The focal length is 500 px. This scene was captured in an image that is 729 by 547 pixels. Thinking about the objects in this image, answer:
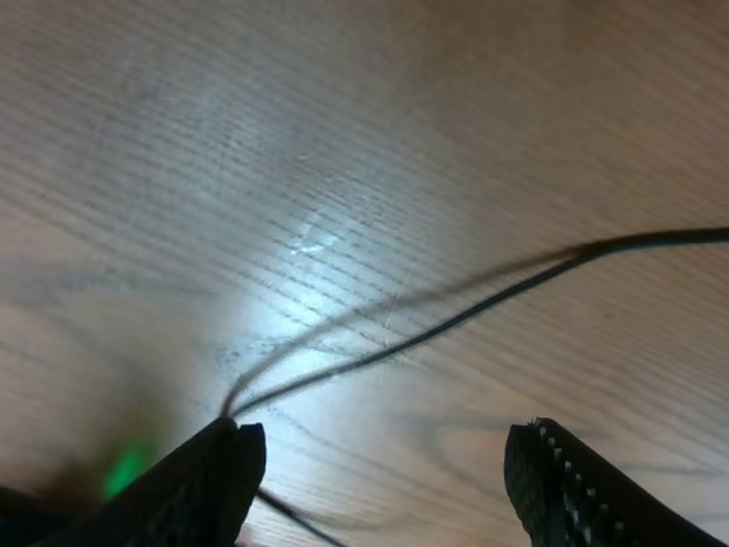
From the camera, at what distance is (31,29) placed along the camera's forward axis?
171 millimetres

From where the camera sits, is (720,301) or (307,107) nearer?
(307,107)

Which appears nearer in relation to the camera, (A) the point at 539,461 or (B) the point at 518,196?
(A) the point at 539,461

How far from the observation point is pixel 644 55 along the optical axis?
0.166 m

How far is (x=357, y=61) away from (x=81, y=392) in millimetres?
215

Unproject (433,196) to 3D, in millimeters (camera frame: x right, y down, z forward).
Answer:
(28, -31, 197)

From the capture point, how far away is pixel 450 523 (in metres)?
0.309

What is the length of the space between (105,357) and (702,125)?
0.917 feet

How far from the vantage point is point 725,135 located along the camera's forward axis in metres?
0.179

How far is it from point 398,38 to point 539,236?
97 mm

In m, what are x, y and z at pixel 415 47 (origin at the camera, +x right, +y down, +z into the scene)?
(0.018, -0.078, 0.169)

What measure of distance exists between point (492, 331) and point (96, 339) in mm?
189

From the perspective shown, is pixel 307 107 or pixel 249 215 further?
pixel 249 215

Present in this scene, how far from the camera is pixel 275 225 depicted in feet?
0.675

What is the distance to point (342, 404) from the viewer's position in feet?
0.846

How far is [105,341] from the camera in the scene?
0.241 m

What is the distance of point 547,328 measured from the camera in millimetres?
229
